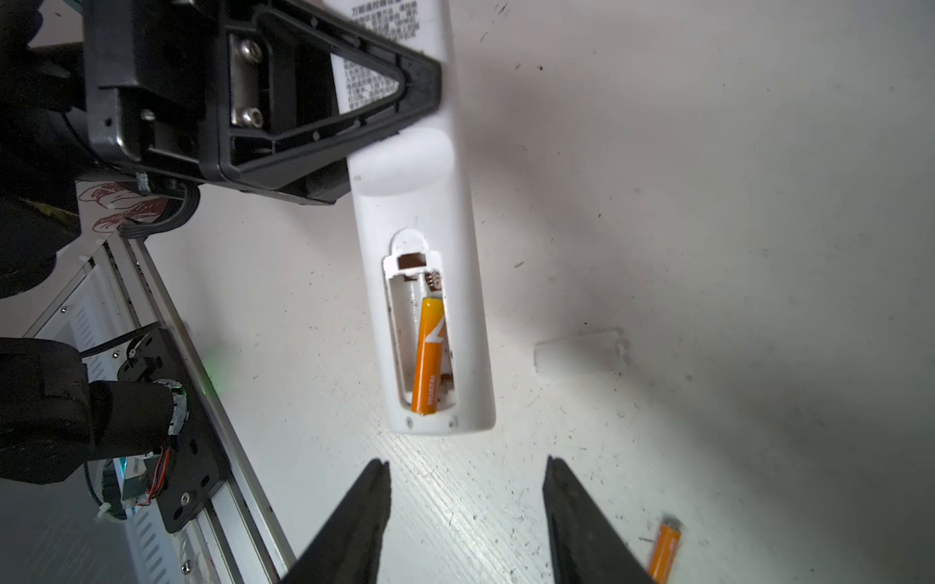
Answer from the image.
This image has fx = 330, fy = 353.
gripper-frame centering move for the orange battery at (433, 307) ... left 0.011 m, up 0.021 m
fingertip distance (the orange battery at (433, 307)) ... 0.059 m
